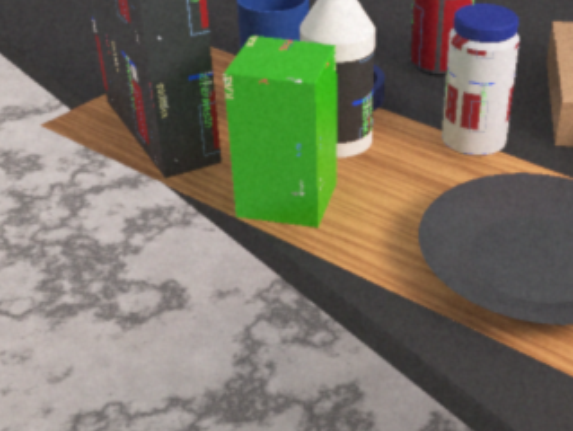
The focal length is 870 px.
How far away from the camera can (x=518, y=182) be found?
2.503 feet

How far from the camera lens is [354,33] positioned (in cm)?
77.5

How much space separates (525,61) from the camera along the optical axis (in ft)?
3.28

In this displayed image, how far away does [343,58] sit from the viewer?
781 millimetres

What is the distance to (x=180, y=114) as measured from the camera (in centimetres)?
79.1

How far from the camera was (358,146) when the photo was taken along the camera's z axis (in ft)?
2.76

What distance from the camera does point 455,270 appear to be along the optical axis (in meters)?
0.68

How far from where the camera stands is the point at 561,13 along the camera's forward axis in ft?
3.65
